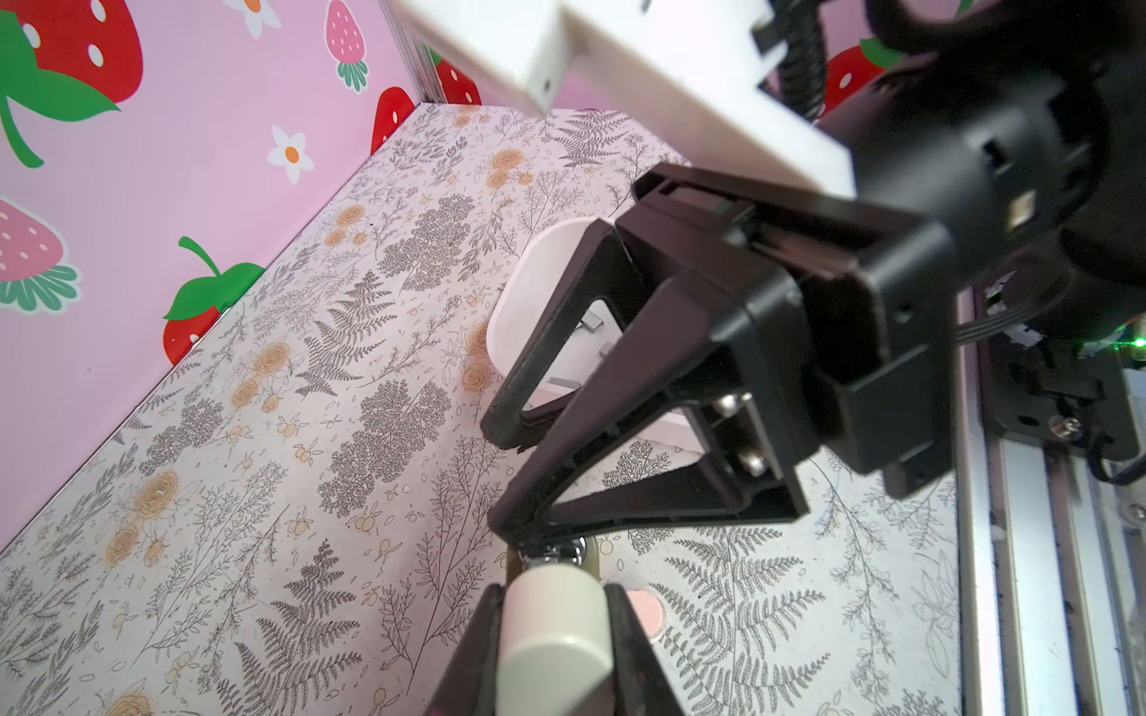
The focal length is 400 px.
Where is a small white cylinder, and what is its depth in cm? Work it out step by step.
Location: (555, 650)
Edges: (500, 639), (610, 639)
Span in pixels = 610 - 500 = 110 px
Physical span: about 2.0 cm
Distance = focal length * physical span / span in pixels = 400 * 2.0 / 110 = 7.3 cm
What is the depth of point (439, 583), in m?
0.286
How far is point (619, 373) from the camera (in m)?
0.088
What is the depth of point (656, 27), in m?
0.067
